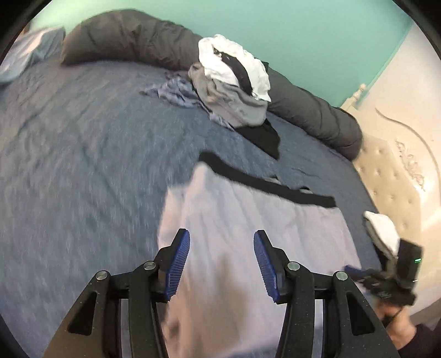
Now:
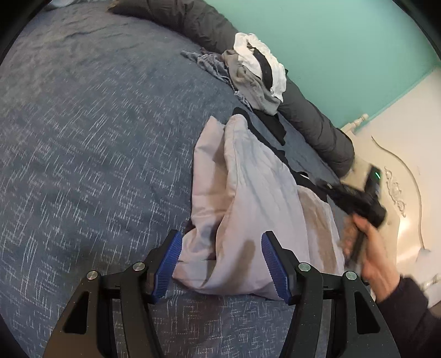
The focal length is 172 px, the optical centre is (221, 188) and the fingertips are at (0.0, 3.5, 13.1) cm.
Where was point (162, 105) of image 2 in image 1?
[118, 193]
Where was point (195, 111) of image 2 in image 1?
[157, 179]
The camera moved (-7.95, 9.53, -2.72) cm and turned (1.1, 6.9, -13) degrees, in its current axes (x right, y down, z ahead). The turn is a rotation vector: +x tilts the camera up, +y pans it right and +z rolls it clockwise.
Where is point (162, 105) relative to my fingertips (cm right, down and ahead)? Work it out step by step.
Match in image 1: (118, 193)
Lens distortion: too large to triangulate
Estimated depth ≈ 21.9 cm
Right of the camera ≈ -8.6 cm
Down from the camera ≈ -12.2 cm
From the fingertips = (right, down, depth) − fingertips = (-8.6, -12.2, 21.9) − (0.0, 3.5, 13.1) = (-8.6, -15.7, 8.8) cm
Between the fingers? no
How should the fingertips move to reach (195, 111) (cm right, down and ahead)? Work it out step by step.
Match in image 1: (157, 179)
Lens distortion: small
Without the rotation = (157, 179) rotated by (-1.1, -6.9, 13) degrees = (136, 165)
Shift in x = 136 − 195 = -59 px
Pixels from centre = 136 − 221 = -85 px
Depth = (focal length × move right − pixels from centre × move ahead) ÷ shift = (172 × (-7.95) − (-85) × (-2.72)) ÷ (-59) = (-1367.4 − 231.2) ÷ (-59) = -1598.6 ÷ (-59) = 27.1 cm
Right of the camera ≈ -4.5 cm
Down from the camera ≈ -13.1 cm
From the fingertips = (right, down, depth) − fingertips = (-4.5, -13.1, 27.1) − (0.0, 3.5, 13.1) = (-4.5, -16.6, 14.0) cm
Between the fingers? no
